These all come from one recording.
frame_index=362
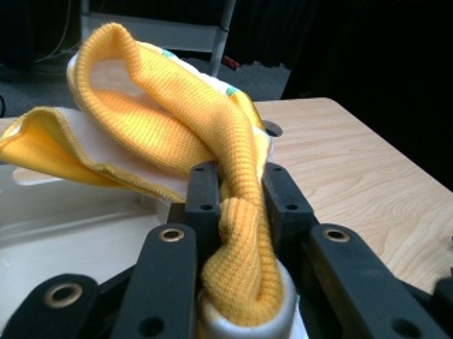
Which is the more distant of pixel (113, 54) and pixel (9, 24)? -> Pixel (9, 24).
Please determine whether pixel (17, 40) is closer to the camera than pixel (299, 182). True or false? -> False.
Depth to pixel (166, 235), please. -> About 7.3 centimetres.
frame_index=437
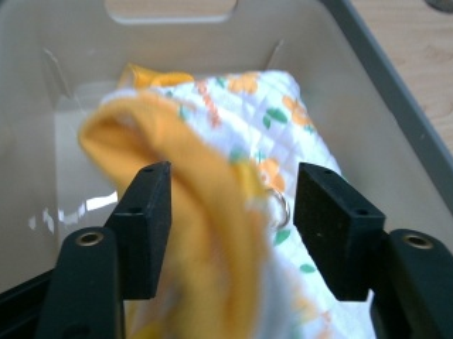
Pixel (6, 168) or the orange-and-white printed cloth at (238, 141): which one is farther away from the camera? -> The orange-and-white printed cloth at (238, 141).
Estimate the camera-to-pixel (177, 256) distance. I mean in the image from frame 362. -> About 6.4 centimetres.
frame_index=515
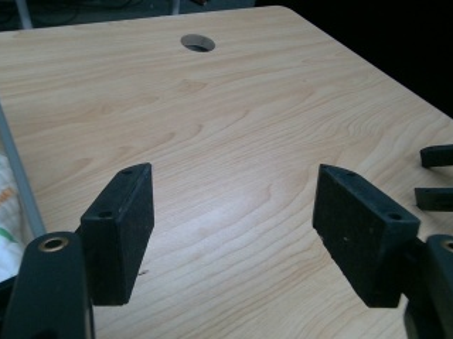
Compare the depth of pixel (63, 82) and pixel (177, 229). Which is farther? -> Pixel (63, 82).
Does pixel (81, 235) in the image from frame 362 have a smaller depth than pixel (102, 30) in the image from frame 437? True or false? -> False.
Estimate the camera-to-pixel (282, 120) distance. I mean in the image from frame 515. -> About 35.9 centimetres.
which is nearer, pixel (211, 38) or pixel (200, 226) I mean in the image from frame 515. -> Pixel (200, 226).
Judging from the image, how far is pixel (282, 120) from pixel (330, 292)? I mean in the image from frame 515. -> About 19.4 centimetres.
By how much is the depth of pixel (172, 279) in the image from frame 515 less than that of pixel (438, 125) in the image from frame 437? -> 7.4 centimetres.
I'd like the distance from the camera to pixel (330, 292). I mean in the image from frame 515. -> About 23.5 centimetres.
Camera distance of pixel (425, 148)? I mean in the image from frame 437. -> About 14.9 centimetres.
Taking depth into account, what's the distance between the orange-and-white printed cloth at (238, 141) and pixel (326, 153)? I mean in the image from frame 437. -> About 5.2 centimetres.
